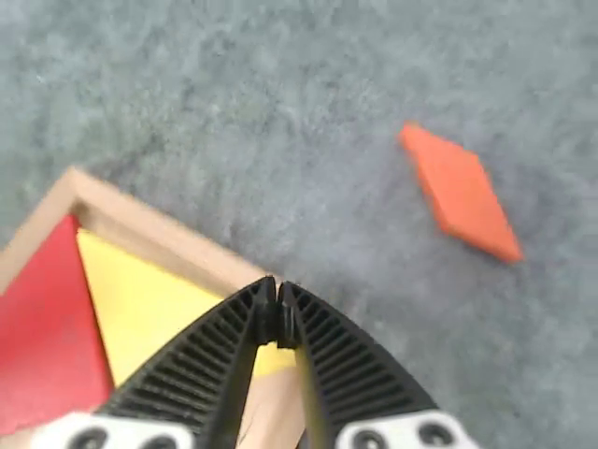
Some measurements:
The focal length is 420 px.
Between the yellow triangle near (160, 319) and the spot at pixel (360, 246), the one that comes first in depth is the yellow triangle near (160, 319).
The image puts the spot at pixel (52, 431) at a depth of 73 millimeters.
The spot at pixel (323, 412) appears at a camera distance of 82 millimeters.
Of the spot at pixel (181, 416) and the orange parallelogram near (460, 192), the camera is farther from the orange parallelogram near (460, 192).
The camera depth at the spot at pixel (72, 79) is 179 millimeters.
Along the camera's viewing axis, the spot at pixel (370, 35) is 203 millimeters out.
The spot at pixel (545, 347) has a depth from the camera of 180 millimeters.
